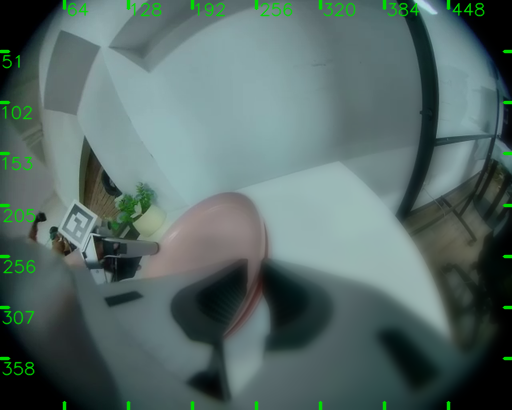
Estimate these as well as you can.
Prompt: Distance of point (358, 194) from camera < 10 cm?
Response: No

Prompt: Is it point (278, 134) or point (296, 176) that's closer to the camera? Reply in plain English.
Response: Point (296, 176) is in front.

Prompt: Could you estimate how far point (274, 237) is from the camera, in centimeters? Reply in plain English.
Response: 19.5 cm.

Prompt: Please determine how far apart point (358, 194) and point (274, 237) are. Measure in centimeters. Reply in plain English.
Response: Somewhere around 18.0 cm.

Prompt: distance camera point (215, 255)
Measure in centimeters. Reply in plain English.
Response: 16.3 cm or so.

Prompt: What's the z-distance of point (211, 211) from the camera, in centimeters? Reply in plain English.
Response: Its depth is about 21.1 cm.

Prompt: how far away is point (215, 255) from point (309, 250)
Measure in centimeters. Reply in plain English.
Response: Looks like 13.4 cm.

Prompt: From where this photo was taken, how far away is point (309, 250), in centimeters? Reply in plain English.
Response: Close to 15.6 cm.

